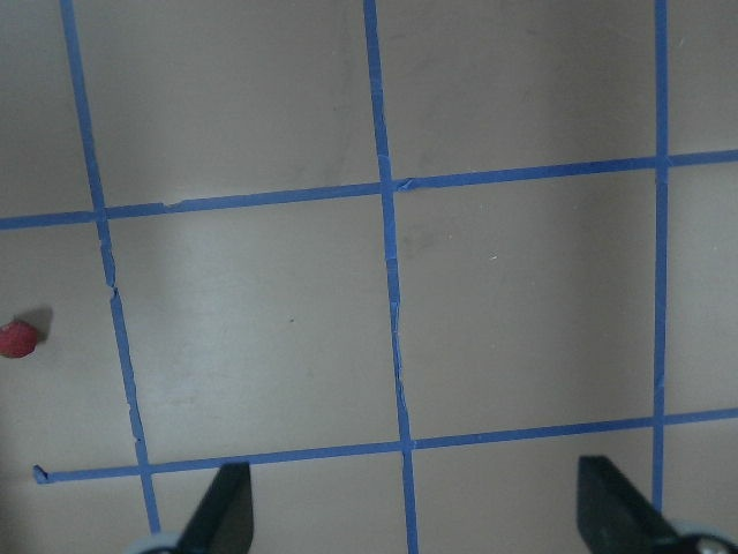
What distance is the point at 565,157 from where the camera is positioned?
458 millimetres

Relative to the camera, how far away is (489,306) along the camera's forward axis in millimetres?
479

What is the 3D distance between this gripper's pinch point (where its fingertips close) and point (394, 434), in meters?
0.347

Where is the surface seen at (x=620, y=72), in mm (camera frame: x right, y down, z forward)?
(209, -173, 447)

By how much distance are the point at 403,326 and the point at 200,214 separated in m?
0.201

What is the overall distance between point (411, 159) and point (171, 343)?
0.870ft

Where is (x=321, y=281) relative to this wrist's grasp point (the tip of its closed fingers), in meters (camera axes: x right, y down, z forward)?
(-0.056, -0.056, 0.310)

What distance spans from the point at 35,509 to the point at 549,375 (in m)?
0.495

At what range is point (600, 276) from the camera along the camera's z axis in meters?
0.476

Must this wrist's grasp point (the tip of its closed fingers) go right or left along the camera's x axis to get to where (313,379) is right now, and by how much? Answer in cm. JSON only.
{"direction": "left", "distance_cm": 6.4}

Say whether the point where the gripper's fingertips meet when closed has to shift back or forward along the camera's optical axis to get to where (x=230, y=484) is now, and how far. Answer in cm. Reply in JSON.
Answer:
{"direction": "back", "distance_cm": 2.9}

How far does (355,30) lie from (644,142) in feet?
0.857

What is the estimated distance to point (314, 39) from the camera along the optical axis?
1.433 feet

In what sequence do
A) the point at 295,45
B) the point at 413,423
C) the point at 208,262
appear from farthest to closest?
the point at 413,423, the point at 208,262, the point at 295,45

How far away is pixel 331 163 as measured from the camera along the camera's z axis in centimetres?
45.4

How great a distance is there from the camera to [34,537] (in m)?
0.503

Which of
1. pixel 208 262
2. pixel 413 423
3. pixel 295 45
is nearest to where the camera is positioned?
pixel 295 45

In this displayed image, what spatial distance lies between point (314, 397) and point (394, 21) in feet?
1.083

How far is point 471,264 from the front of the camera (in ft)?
1.548

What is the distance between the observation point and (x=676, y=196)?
465 mm

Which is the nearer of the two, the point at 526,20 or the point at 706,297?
the point at 526,20

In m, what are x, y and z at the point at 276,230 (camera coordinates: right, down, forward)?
(-0.081, -0.042, 0.462)

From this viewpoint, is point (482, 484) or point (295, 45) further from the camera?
point (482, 484)

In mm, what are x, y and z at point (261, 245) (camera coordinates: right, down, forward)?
(-95, -29, 464)

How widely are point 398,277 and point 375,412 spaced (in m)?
0.127

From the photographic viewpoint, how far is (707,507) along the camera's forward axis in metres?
0.517
